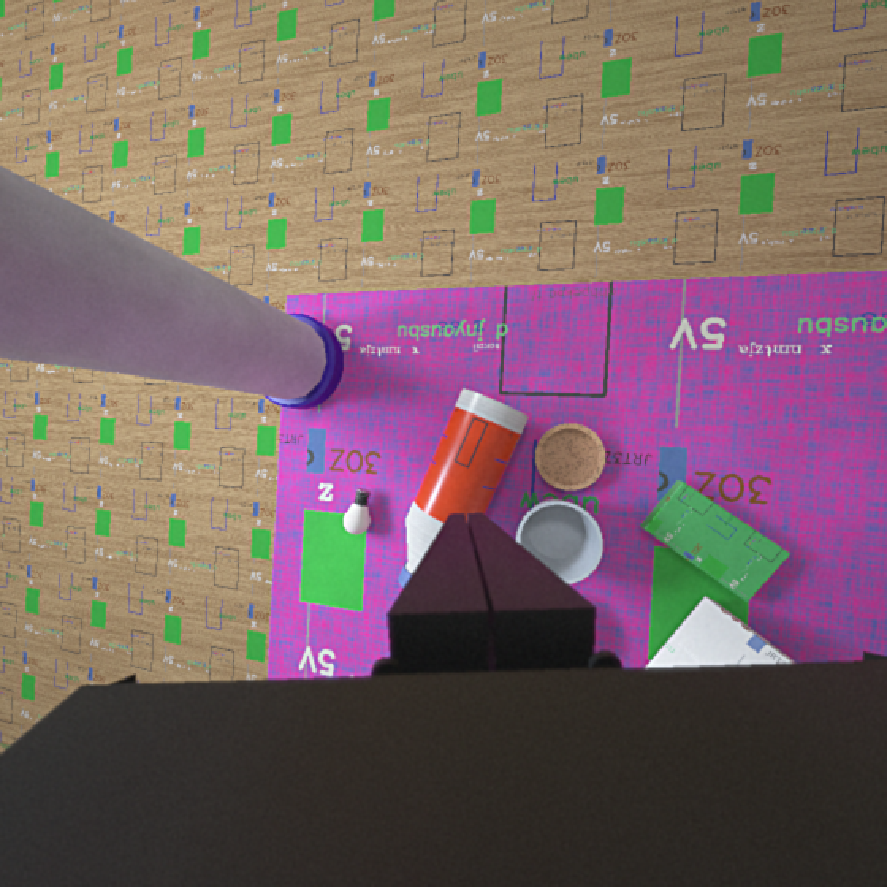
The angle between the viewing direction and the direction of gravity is 14°.
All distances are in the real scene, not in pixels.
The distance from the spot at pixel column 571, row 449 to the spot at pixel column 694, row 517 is 102 millimeters.
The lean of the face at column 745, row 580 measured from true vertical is 90°.
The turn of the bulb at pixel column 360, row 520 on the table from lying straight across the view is 77°.
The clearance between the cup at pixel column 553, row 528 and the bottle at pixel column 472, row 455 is 29 millimeters.
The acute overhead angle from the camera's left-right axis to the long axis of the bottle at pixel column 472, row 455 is 66°.
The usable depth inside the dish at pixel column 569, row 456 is 8 millimeters.
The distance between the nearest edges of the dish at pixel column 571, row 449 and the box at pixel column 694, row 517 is 49 millimeters.
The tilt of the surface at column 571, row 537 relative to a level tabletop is 0°.
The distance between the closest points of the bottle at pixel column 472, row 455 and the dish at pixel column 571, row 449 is 18 millimeters.
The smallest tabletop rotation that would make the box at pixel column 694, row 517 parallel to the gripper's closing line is 38°.
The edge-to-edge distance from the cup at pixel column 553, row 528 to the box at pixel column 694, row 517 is 39 millimeters.
